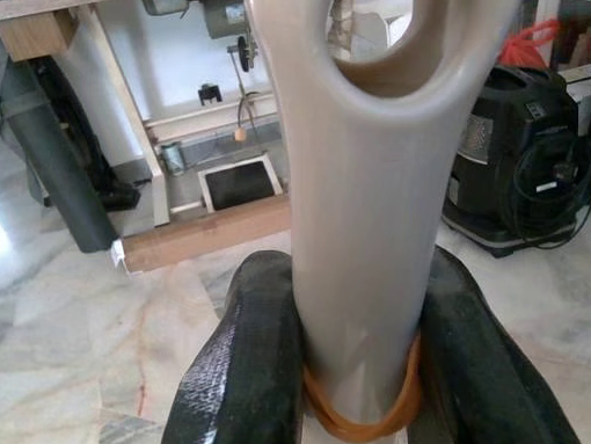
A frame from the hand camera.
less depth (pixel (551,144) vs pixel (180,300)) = pixel (551,144)
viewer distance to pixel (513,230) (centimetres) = 106.8
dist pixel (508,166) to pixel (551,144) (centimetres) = 9.5
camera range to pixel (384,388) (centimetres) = 7.4
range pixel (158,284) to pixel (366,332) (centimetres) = 127.3
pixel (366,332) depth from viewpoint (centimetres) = 6.6
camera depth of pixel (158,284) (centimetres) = 127.2
